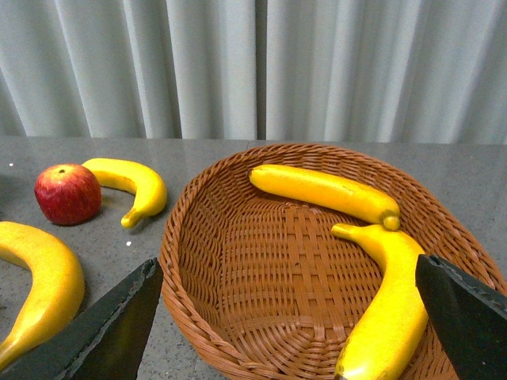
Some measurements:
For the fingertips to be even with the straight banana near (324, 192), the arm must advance 24cm.
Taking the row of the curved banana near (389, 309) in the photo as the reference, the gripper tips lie above it.
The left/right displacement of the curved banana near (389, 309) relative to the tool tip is 8cm to the right.
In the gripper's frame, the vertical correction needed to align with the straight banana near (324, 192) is 11cm down.
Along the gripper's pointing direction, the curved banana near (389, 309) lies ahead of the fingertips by 7cm.
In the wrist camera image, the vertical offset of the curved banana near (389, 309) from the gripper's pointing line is 10cm down.
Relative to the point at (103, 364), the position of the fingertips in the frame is higher.
